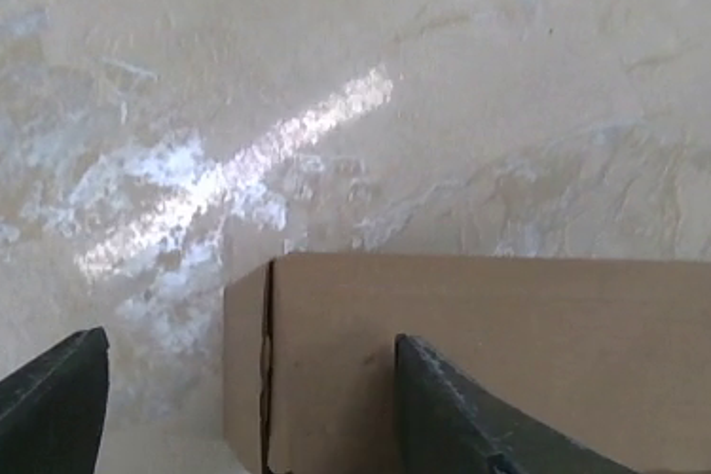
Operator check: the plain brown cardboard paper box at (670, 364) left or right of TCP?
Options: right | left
right
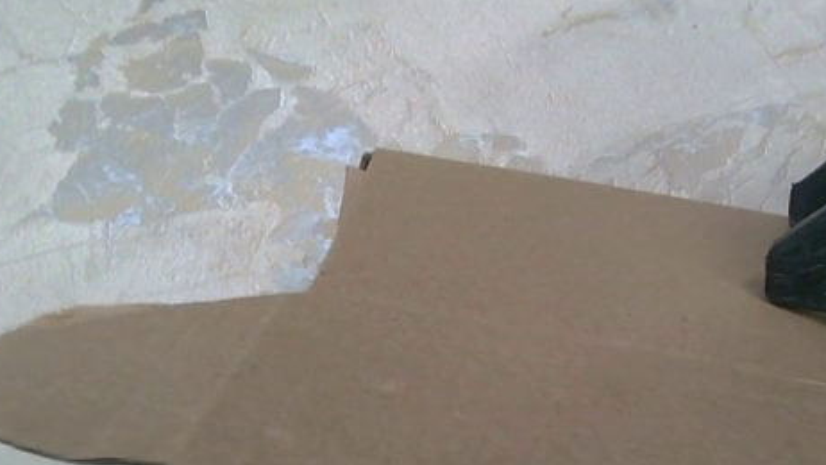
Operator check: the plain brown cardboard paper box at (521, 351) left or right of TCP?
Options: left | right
right
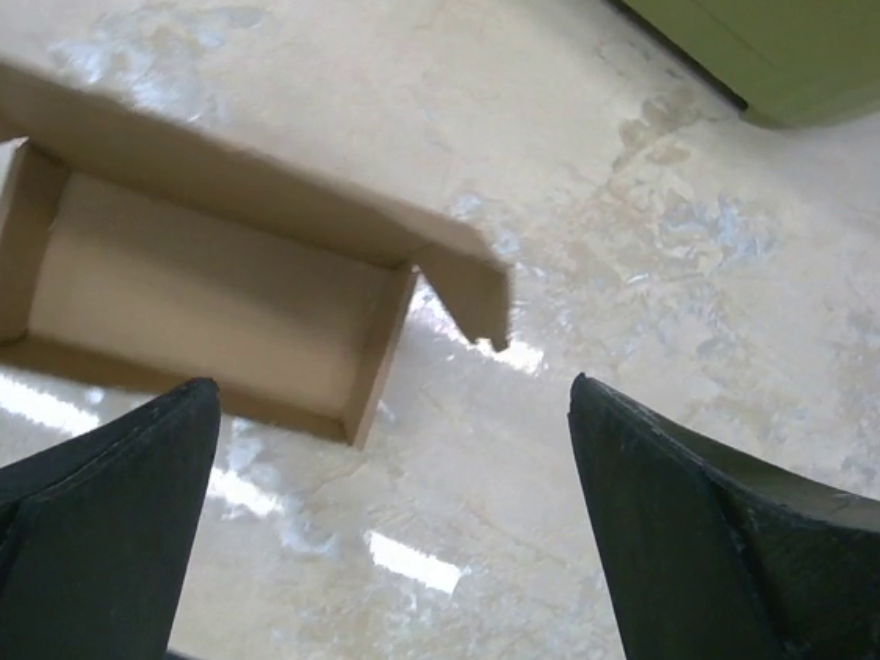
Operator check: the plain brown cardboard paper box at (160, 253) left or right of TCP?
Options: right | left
left
